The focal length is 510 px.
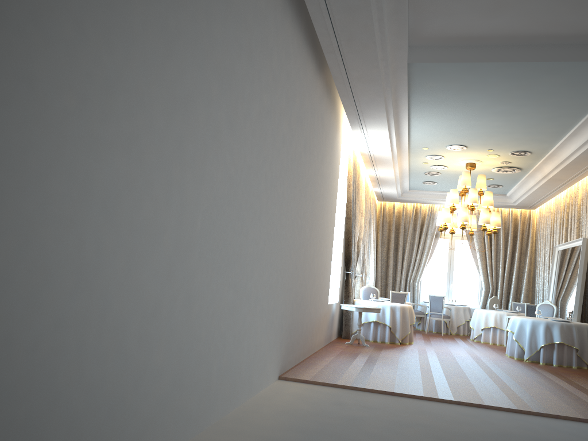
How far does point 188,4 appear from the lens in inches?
127

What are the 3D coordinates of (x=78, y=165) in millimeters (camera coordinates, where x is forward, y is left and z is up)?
(2277, 962, 248)

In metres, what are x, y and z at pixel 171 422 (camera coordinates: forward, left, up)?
(3.37, 0.81, -1.34)

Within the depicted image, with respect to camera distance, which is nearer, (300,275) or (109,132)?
(109,132)

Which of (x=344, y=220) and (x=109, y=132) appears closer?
(x=109, y=132)

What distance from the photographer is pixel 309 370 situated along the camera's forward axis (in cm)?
677

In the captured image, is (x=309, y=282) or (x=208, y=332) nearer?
(x=208, y=332)

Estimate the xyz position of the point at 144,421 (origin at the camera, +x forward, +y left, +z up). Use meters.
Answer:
(3.01, 0.88, -1.19)

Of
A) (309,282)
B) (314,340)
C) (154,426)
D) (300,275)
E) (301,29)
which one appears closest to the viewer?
(154,426)

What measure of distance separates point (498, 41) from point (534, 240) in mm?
11145

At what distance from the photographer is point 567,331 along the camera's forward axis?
9712mm

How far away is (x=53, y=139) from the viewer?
211 cm

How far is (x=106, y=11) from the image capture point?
7.88 feet

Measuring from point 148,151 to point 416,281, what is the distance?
14.8m

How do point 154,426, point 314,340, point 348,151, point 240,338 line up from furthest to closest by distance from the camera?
point 348,151
point 314,340
point 240,338
point 154,426

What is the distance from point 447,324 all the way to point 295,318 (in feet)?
30.3

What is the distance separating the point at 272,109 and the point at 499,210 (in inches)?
523

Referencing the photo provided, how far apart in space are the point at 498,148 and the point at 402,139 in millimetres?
2095

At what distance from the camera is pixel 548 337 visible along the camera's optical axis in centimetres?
978

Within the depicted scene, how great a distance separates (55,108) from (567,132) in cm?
952

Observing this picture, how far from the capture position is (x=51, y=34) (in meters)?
2.06

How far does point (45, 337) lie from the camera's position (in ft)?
7.02

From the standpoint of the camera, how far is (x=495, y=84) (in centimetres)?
758
